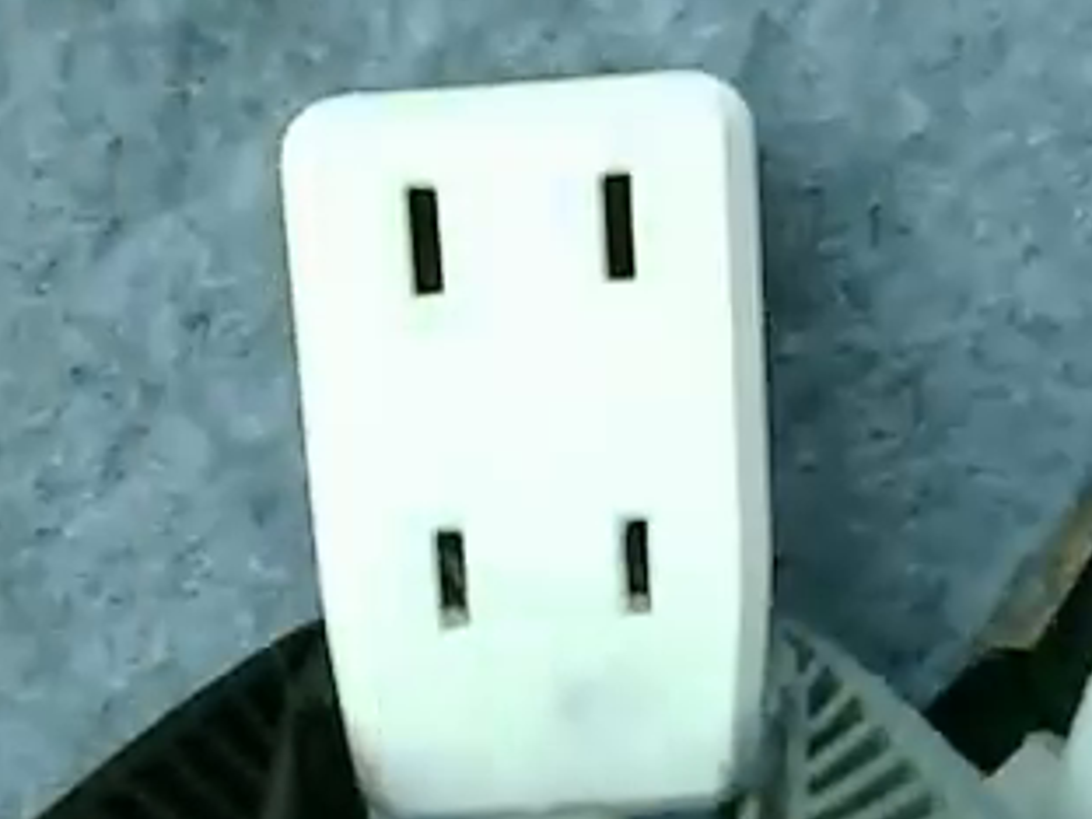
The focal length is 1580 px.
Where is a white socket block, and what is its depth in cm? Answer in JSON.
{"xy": [523, 379], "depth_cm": 11.4}
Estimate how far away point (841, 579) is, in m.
0.145
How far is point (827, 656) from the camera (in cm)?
12.2
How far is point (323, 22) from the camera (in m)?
0.128
